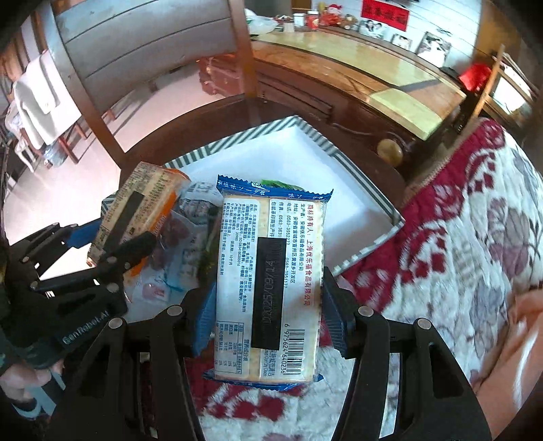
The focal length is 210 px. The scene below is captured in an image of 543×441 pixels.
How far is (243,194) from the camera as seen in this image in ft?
0.37

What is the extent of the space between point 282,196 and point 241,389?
19.5 cm

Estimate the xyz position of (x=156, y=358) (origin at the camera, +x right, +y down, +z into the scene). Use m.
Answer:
(-0.036, 0.044, 0.049)

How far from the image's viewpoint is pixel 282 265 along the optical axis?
102 mm

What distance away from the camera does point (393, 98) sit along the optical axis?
0.38 meters

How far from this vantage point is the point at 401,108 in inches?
14.04

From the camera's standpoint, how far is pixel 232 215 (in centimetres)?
10.9

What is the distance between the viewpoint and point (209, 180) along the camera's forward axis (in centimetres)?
27.4

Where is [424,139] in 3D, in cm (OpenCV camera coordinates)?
(33.3, -17.8, 33.1)

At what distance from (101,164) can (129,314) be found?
1317 mm

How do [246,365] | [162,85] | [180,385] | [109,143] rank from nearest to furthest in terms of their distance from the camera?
[180,385]
[246,365]
[109,143]
[162,85]

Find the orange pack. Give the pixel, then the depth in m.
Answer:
[135, 207], 0.149 m

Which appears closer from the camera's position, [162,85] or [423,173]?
[423,173]

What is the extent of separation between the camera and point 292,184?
26.5 centimetres

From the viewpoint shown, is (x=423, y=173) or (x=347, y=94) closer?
(x=423, y=173)

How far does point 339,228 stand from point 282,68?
0.60 meters

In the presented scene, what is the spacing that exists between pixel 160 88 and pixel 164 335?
2.11 m

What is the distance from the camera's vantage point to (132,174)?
0.536 feet

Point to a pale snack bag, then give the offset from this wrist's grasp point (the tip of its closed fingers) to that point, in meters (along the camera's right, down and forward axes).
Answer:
[179, 237], offset (-0.093, -0.020, 0.072)

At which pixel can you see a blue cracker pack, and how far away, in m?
[271, 281], 0.100 m
